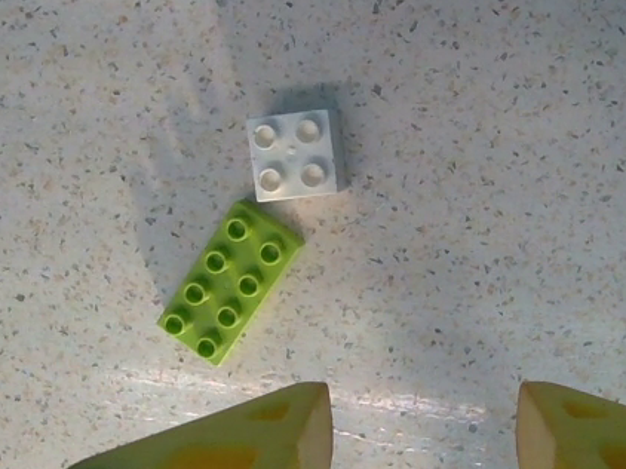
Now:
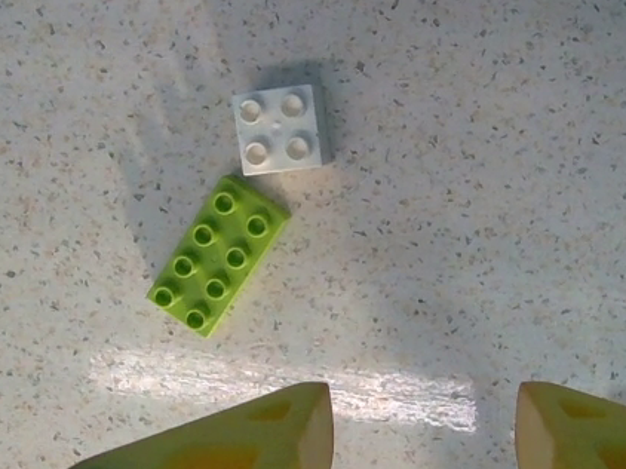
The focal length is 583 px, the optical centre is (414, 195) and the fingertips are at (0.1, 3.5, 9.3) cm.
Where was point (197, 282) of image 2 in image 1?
[209, 309]
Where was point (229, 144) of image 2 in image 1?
[242, 168]
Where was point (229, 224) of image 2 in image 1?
[241, 251]
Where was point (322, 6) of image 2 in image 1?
[339, 28]
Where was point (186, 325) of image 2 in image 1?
[196, 353]
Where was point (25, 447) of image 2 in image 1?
out of view
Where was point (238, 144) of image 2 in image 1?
[251, 169]
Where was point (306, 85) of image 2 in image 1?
[322, 110]
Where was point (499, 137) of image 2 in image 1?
[520, 163]
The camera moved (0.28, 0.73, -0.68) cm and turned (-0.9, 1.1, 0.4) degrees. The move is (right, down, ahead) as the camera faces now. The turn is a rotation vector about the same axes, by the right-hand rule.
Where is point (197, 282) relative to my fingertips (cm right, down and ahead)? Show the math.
Match in image 1: (209, 309)
Lens distortion: small
Corrected for the turn = (209, 309) rotated by (0.9, -1.1, -0.4) degrees = (198, 302)
Disparity in y = 302 - 282 = 20 px
Pixels from centre = 302 - 195 = 107 px
Depth = (focal length · move down - pixels from centre · move ahead) / disparity = (583 · 0.73 - 107 · (-0.68)) / 20 = (425.59 - (-72.76)) / 20 = 498.35 / 20 = 24.9 cm
Right of the camera = (x - centre x) · depth / focal length = (197 - 414) · 24.9 / 583 = -9.3 cm
Down from the camera = (y - centre y) · depth / focal length = (282 - 195) · 24.9 / 583 = 3.7 cm
Offset = (right, down, depth) - fingertips = (-9.3, 3.7, 24.9) - (0.1, 3.5, 9.3) = (-9.4, 0.2, 15.6) cm
If I closed now, would that point be between the fingertips? no
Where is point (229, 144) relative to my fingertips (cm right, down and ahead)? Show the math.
Match in image 1: (242, 168)
Lens distortion: small
Corrected for the turn = (242, 168) rotated by (0.9, -1.1, -0.4) degrees = (229, 160)
Disparity in y = 160 - 144 = 16 px
Pixels from centre = 160 - 195 = -35 px
Depth = (focal length · move down - pixels from centre · move ahead) / disparity = (583 · 0.73 - (-35) · (-0.68)) / 16 = (425.59 - 23.8) / 16 = 401.79 / 16 = 25.1 cm
Right of the camera = (x - centre x) · depth / focal length = (229 - 414) · 25.1 / 583 = -8.0 cm
Down from the camera = (y - centre y) · depth / focal length = (144 - 195) · 25.1 / 583 = -2.2 cm
Offset = (right, down, depth) - fingertips = (-8.0, -2.2, 25.1) - (0.1, 3.5, 9.3) = (-8.1, -5.7, 15.8) cm
If I closed now, would that point be between the fingertips? no
